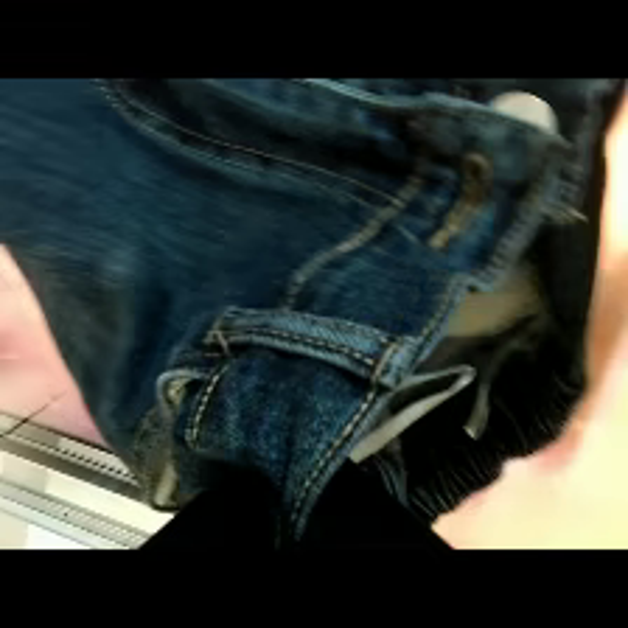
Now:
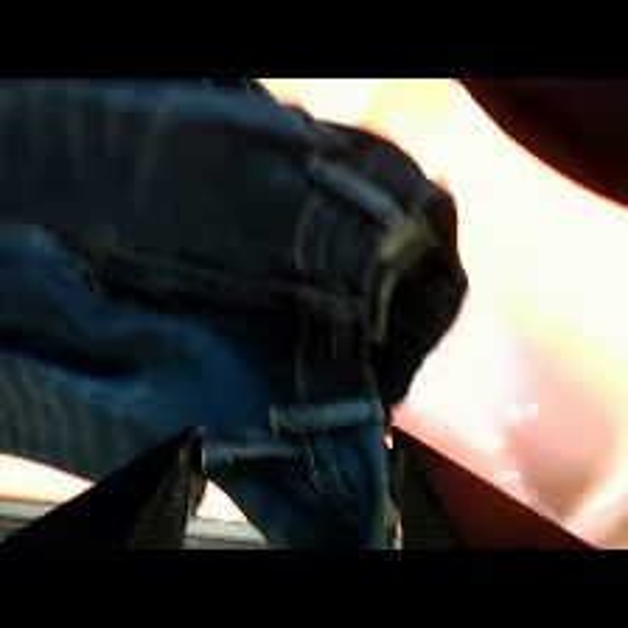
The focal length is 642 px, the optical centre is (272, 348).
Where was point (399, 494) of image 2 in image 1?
on the gripper
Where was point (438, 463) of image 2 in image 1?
on the gripper
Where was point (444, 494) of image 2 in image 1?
on the gripper
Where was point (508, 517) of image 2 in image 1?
on the gripper
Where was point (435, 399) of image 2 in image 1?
[590, 486]
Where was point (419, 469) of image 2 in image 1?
on the gripper
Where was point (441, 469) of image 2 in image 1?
on the gripper
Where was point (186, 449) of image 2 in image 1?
on the gripper
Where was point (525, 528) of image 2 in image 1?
on the gripper
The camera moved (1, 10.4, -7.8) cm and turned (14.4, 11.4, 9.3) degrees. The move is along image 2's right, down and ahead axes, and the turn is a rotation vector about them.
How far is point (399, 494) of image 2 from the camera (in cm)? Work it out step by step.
Match in image 1: it moves with the camera, so can't triangulate
Estimated depth ~ 18.5 cm
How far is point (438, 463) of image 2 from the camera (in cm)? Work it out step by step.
Match in image 1: it moves with the camera, so can't triangulate
Estimated depth ~ 16.8 cm
